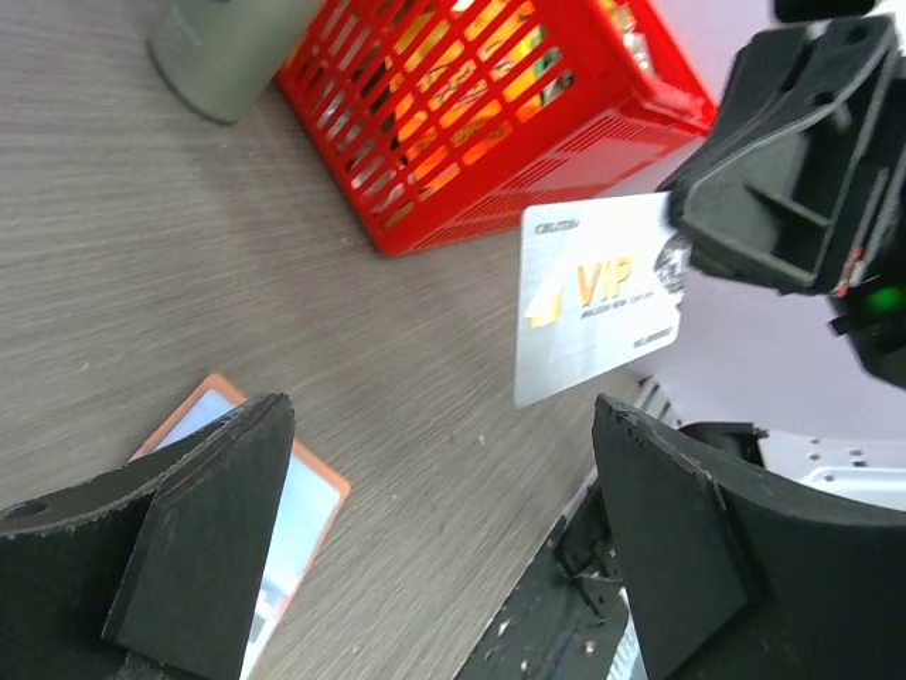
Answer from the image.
If this photo were printed on thin paper, held up to a light and viewed from the back, on which side would the pale credit card at column 602, row 261 be: right or left?
left

To get closer to the pale credit card at column 602, row 261, which way should the gripper slide sideways in the camera's view, right or left?
right

